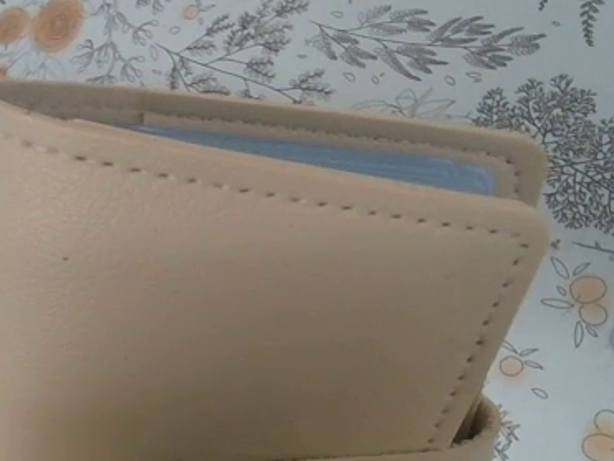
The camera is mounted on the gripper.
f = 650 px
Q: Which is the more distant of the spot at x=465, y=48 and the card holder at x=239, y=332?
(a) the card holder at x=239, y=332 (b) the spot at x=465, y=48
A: b
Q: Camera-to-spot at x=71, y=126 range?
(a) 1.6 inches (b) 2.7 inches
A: b
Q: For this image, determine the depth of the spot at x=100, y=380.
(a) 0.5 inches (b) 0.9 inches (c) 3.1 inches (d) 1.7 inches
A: c
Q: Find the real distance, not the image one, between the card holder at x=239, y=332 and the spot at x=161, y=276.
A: 0.5 inches
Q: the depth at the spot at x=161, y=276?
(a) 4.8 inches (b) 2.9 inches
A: b
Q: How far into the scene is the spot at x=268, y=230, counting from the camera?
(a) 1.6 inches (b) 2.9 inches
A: b
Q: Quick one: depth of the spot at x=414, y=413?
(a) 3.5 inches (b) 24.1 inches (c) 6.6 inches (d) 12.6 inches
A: a
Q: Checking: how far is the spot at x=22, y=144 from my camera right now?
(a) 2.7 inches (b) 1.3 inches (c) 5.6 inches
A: a
